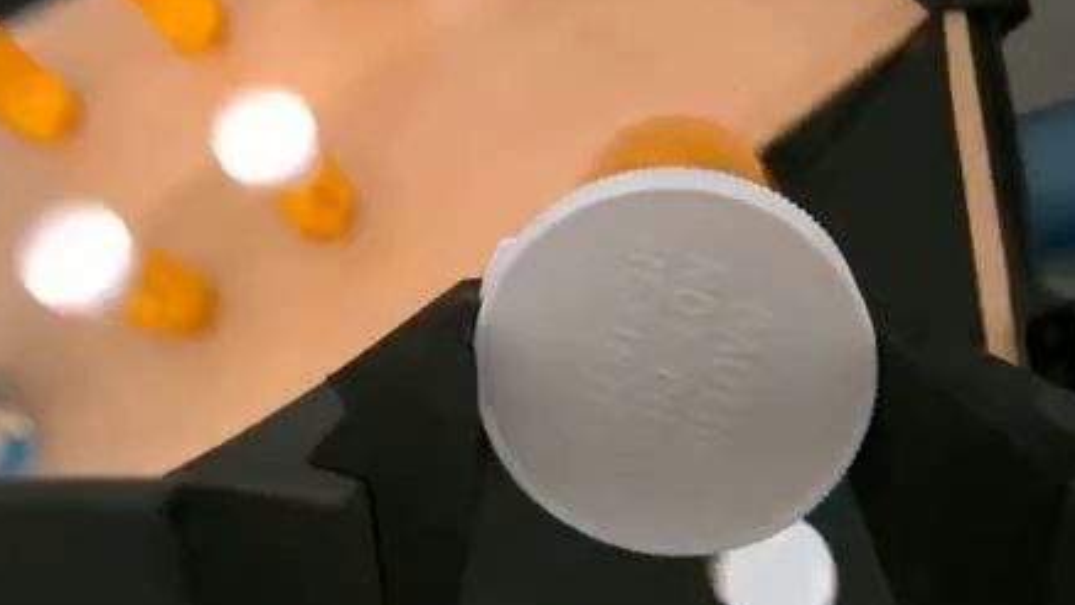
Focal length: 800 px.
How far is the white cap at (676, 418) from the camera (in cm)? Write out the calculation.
Physical size ≈ 4.4 cm
Endpoints: (676, 170), (676, 554)
Size in the image = 554 − 170 = 384 px
Depth = focal length × physical size ÷ size in the image = 800 × 4.4 ÷ 384 = 9.2 cm
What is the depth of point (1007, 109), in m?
0.453
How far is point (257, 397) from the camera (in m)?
0.242
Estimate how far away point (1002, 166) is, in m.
0.441
